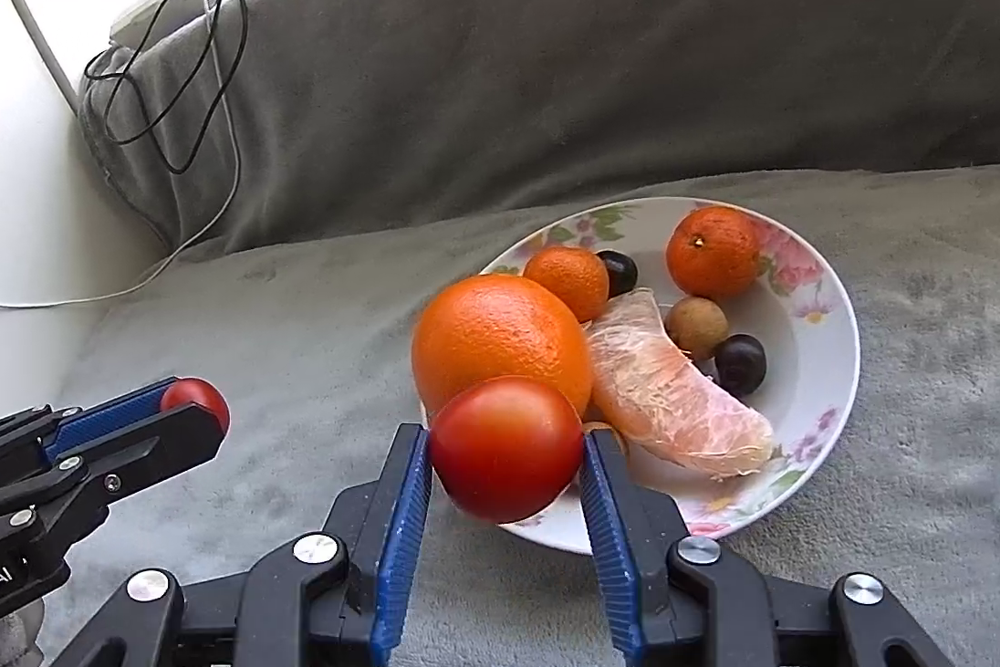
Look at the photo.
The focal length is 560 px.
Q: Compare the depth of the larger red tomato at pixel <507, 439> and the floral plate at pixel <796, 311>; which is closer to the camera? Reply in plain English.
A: Depth-wise, of the larger red tomato at pixel <507, 439> and the floral plate at pixel <796, 311>, the nearer is the larger red tomato.
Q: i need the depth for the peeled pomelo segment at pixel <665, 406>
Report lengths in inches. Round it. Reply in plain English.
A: From the viewpoint of this photo, the peeled pomelo segment at pixel <665, 406> is 7in away.
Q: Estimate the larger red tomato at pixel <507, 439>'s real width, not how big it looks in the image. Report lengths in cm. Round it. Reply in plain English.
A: The larger red tomato at pixel <507, 439> is approximately 3cm in width.
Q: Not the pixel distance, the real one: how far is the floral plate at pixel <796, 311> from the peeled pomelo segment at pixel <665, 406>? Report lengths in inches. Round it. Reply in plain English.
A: As the crow flies, the floral plate at pixel <796, 311> to the peeled pomelo segment at pixel <665, 406> is 3in.
